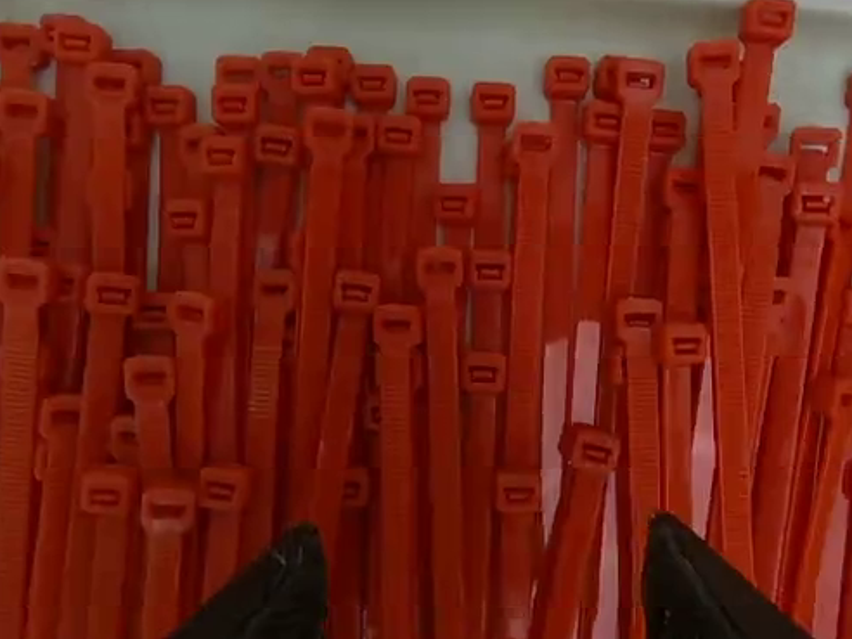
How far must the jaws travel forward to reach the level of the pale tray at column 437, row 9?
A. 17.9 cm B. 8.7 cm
B
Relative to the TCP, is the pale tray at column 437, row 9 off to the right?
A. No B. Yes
A
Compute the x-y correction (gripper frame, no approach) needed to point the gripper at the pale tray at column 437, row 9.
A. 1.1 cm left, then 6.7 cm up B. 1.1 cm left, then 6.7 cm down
A
